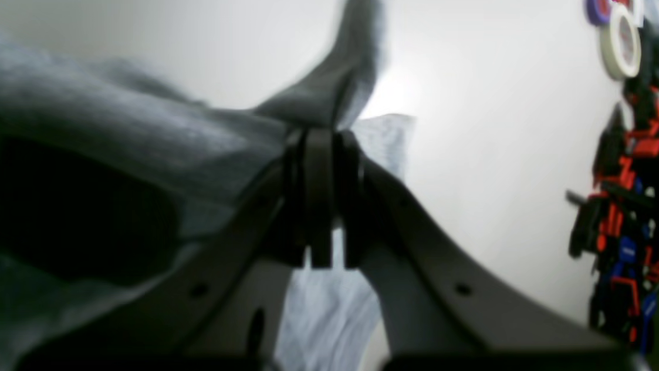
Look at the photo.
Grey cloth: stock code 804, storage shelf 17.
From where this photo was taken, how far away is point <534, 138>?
16.3 in
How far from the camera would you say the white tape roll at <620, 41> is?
21.5 in
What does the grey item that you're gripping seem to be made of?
It seems to be made of soft fabric.
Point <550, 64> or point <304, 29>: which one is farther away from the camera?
Point <550, 64>
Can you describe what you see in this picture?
My black gripper is holding crumpled grey cloth over a pale surface, with rolls of tape and a row of black, red and blue objects along the right side.
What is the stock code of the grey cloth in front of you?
Stock code 804.
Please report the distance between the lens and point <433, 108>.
12.2 in
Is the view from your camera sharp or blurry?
It's rather blurry, with the grey item and the objects on the right both looking soft.
